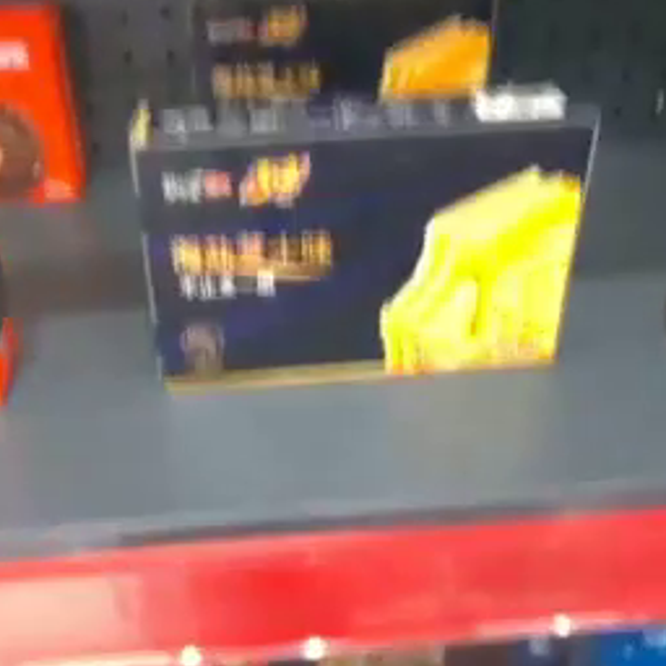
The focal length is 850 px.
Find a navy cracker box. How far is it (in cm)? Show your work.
Position in the image: (362, 225)
Edge pixels: (144, 248), (578, 224)
Size in pixels = sqrt((578 - 144)**2 + (248 - 224)**2) = 435 px
Real size ~ 15.9 cm
Distance from the camera = focal length * real size / size in pixels = 850 * 15.9 / 435 = 31.1 cm
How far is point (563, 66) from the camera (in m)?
0.52
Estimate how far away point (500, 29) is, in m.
0.51
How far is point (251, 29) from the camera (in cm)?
45.0
